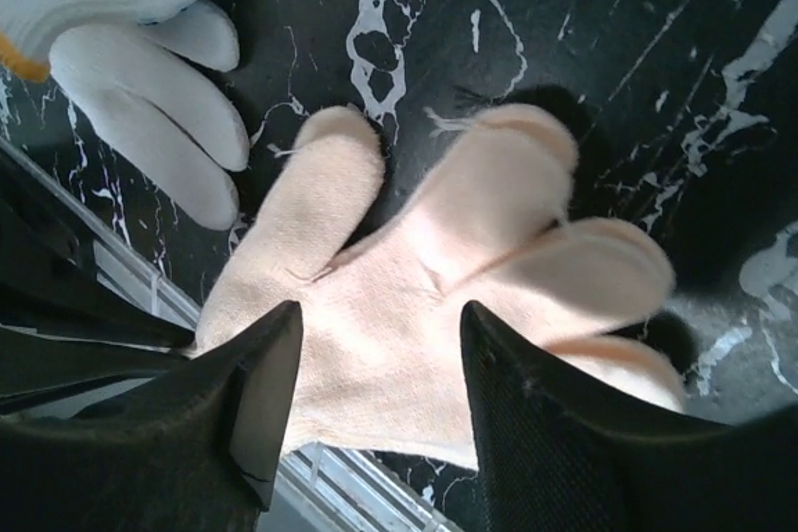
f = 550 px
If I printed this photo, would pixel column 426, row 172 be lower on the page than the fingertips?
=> no
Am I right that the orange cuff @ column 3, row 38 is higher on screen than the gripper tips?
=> yes
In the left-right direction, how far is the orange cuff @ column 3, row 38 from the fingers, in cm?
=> 13.3cm to the left
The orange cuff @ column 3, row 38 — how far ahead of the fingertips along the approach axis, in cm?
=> 9.4cm
